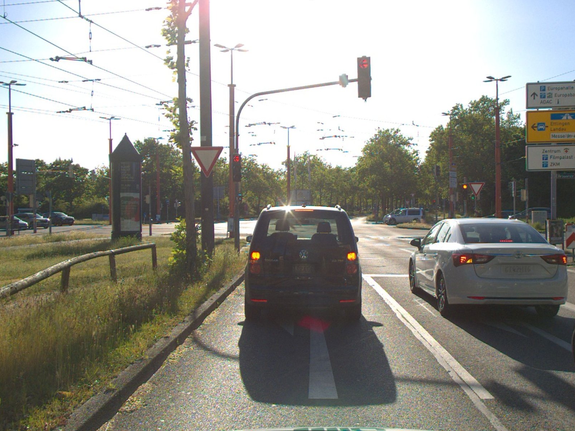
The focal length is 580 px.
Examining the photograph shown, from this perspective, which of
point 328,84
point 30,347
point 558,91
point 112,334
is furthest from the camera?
point 558,91

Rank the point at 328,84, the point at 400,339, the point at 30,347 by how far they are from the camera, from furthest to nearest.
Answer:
the point at 328,84, the point at 400,339, the point at 30,347

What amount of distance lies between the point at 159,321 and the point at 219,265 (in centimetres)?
627

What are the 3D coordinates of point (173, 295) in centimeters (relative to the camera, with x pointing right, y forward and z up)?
(-168, 865, -113)

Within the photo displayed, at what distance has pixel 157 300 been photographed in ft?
28.3

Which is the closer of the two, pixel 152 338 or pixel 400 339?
pixel 152 338

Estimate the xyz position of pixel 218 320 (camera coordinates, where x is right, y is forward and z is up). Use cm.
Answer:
(-100, 852, -146)

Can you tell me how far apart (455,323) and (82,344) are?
498 cm

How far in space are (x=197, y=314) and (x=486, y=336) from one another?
3.90 m

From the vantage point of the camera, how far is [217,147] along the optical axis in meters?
14.6

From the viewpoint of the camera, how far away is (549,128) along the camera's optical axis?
72.1ft

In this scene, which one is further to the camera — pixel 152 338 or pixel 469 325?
pixel 469 325

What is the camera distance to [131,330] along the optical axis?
6812 mm

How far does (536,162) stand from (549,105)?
2.11m

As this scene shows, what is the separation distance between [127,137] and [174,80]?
19.2 metres

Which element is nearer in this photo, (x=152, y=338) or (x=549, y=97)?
(x=152, y=338)

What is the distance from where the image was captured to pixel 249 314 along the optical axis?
844cm

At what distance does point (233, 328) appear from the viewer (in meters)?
7.91

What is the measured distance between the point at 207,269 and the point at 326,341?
5431 millimetres

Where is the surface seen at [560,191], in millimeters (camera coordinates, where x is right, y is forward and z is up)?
(34065, 71265, 2872)

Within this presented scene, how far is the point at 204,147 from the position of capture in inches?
571

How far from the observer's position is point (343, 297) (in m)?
8.01

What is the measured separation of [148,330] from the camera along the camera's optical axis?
22.3 ft
